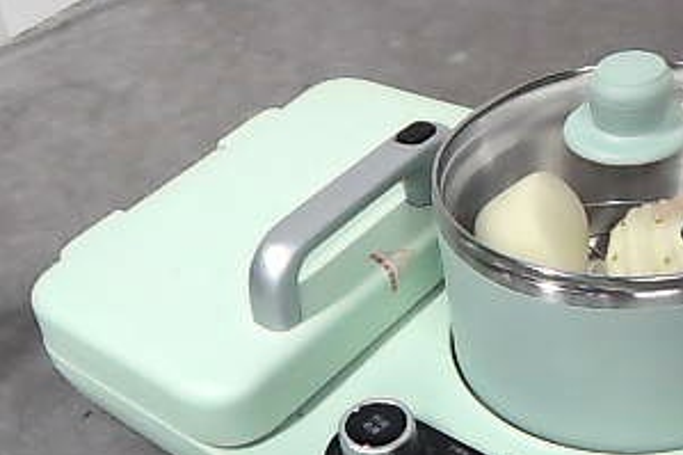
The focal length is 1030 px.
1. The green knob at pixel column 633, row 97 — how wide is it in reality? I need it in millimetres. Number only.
39
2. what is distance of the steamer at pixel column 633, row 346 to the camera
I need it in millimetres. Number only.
383
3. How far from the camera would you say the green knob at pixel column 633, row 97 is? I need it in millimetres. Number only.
389
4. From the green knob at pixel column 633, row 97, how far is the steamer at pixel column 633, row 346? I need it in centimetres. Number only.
9
